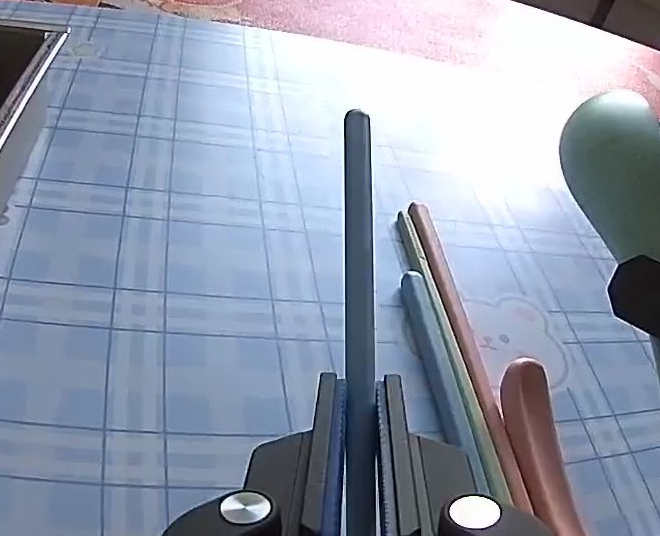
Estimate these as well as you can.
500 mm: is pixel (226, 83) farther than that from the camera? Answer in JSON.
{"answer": false}
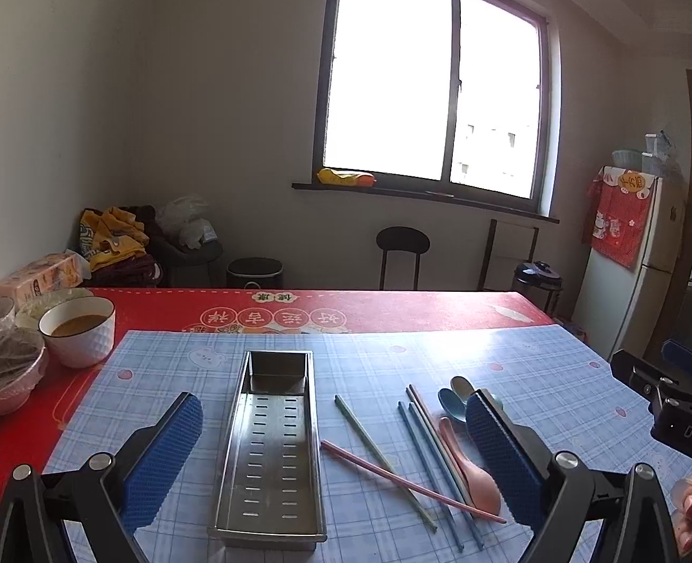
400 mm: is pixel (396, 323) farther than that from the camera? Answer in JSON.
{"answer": true}
